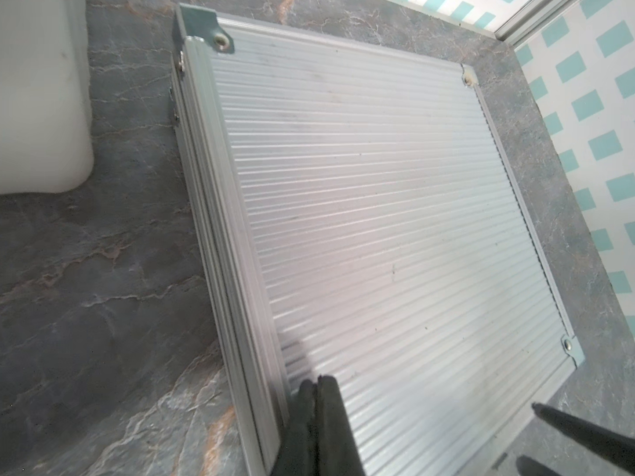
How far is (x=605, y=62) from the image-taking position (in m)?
0.414

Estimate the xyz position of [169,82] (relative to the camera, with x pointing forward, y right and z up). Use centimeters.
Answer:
(16.8, -8.6, 8.5)

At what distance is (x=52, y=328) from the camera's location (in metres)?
0.119

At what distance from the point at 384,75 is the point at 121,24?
0.152m

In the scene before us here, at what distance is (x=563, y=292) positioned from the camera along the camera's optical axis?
0.334 metres

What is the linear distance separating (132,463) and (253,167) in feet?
0.402

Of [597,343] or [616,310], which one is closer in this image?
[597,343]

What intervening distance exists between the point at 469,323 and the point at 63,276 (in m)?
0.188

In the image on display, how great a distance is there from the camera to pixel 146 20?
0.170m

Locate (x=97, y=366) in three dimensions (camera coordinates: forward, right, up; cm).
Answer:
(12.3, -9.2, -5.0)

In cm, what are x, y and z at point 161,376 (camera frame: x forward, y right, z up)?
(13.3, -7.0, -5.8)

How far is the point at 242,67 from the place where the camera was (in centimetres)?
12.5

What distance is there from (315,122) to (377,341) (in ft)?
0.309

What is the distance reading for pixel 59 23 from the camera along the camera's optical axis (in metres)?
0.064

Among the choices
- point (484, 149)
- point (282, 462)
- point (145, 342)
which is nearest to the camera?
point (282, 462)

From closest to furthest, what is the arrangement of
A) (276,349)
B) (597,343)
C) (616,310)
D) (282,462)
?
(282,462), (276,349), (597,343), (616,310)

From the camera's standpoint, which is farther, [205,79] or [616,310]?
[616,310]

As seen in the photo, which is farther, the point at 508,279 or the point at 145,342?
the point at 508,279

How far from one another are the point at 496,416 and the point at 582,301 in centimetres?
30.9

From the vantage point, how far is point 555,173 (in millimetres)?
414

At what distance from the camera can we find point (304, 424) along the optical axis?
0.074 meters

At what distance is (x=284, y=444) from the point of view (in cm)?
6.8
